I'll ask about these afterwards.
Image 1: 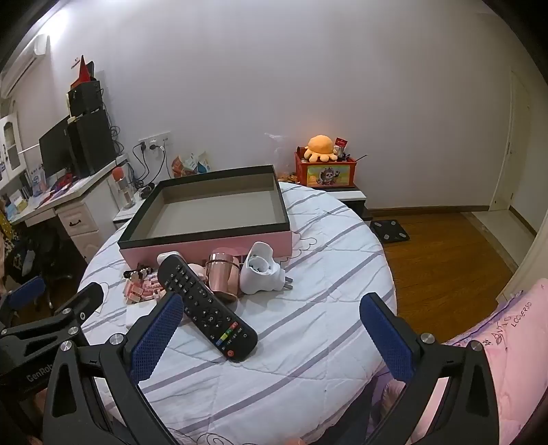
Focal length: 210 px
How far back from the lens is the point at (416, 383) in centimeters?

4.2 cm

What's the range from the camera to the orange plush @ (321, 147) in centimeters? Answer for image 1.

106.1 cm

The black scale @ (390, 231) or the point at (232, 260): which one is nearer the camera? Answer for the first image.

the point at (232, 260)

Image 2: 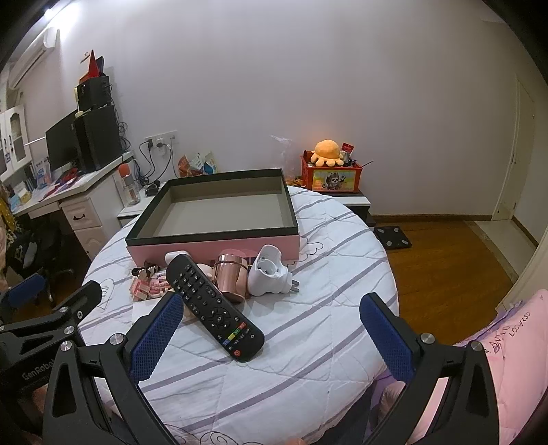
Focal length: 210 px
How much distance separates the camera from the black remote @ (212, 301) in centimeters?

22.3 cm

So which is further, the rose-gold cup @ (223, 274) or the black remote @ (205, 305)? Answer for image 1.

the rose-gold cup

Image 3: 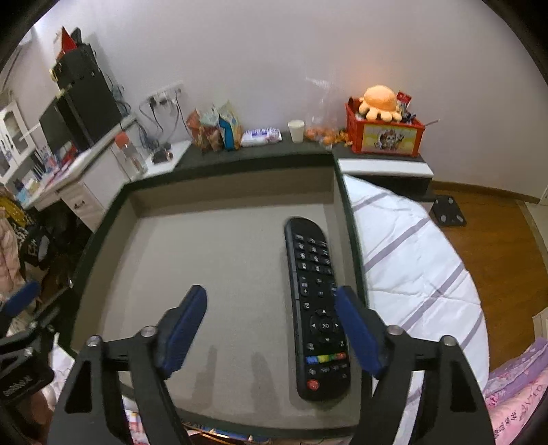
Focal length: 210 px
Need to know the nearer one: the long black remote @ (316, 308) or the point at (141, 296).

the long black remote @ (316, 308)

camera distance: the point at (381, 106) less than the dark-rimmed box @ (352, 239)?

no

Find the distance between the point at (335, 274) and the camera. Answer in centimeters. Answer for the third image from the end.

28.1 cm

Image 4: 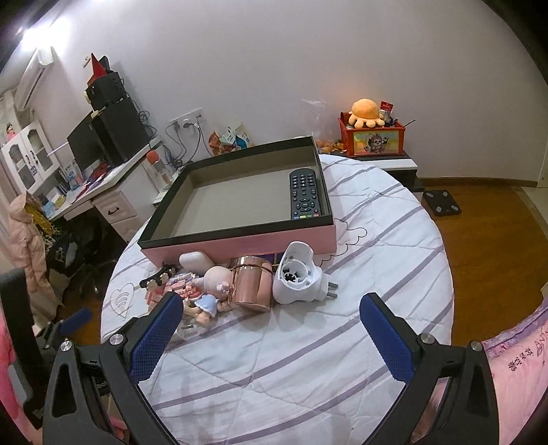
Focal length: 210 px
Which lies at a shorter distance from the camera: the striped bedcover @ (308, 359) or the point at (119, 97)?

the striped bedcover @ (308, 359)

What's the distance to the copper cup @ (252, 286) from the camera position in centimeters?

21.0 cm

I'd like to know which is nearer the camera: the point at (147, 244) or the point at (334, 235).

the point at (334, 235)

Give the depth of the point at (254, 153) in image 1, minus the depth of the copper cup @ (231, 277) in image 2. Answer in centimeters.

98.2 cm

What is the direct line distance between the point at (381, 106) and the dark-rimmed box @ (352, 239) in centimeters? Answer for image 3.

81.8 cm

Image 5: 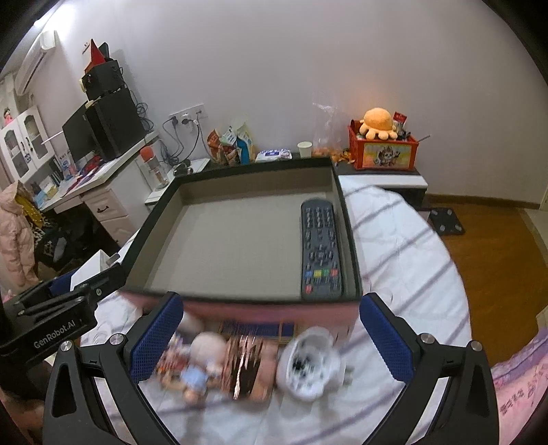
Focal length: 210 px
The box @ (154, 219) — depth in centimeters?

29.9 cm

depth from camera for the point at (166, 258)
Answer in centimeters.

29.4 cm

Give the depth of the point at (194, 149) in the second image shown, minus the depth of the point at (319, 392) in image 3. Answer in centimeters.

110.0 cm

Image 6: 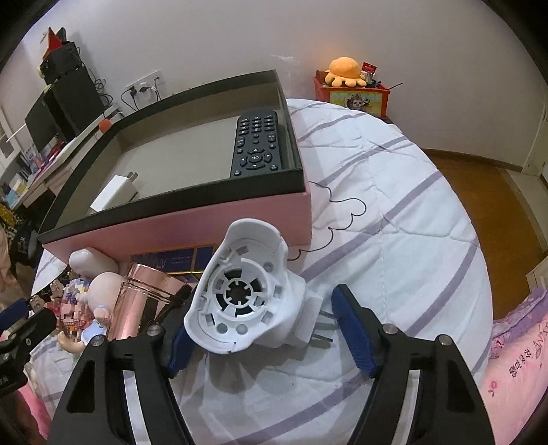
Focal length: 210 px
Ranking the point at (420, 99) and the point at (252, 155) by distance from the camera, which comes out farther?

the point at (420, 99)

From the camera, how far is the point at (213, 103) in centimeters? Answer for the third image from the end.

103.9 cm

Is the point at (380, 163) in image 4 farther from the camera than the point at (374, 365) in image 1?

yes

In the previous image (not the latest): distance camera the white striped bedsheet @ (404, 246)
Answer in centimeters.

23.1 cm

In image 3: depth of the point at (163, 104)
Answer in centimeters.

85.5 cm

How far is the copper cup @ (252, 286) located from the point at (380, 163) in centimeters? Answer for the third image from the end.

96.8 cm

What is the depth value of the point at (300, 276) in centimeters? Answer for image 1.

28.7 cm

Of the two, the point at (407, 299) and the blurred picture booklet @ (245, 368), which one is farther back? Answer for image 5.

the point at (407, 299)

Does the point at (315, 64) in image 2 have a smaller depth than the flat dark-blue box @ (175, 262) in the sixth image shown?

no

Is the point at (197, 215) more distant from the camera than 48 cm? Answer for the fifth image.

no

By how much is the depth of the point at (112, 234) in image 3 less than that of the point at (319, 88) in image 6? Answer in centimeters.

55.2 cm

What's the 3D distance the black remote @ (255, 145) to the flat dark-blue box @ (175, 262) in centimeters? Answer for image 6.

12.0 cm

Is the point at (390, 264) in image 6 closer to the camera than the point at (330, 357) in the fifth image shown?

yes

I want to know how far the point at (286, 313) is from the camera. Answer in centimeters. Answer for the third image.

16.7 cm

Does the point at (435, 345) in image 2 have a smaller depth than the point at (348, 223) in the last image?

yes

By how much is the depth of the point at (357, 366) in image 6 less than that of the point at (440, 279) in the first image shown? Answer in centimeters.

99.5 cm

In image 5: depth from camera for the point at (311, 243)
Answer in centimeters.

24.6 cm

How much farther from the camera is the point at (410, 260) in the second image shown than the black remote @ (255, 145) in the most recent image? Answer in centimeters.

109.1 cm

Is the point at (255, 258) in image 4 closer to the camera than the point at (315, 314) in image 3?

no

